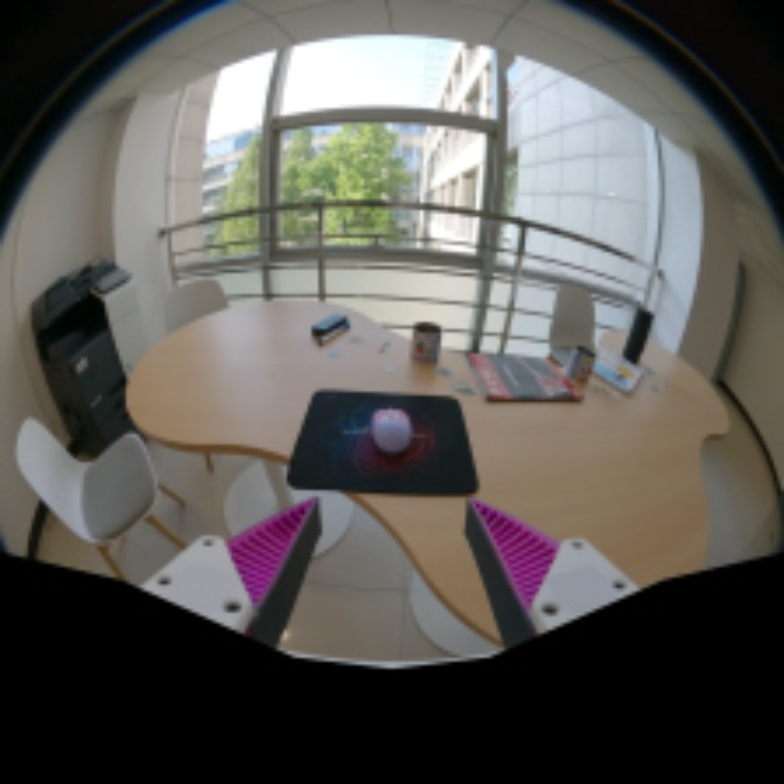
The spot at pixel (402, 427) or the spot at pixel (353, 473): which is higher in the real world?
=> the spot at pixel (402, 427)
